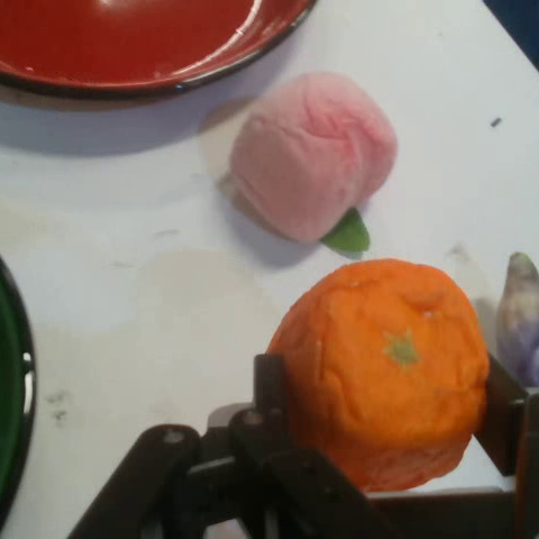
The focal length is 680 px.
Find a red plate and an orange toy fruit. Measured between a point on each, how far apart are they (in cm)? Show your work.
Red plate: at (63, 47), depth ~ 34.9 cm
Orange toy fruit: at (383, 348), depth ~ 15.4 cm
Gap across the image ~ 18.0 cm
Depth gap = 34.9 - 15.4 = 19.5 cm
Distance = sqrt(gap across the image**2 + depth gap**2) = sqrt(18.0**2 + 19.5**2) = 26.5 cm
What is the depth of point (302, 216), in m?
0.295
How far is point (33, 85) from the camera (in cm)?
30.9
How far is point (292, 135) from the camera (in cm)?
27.9
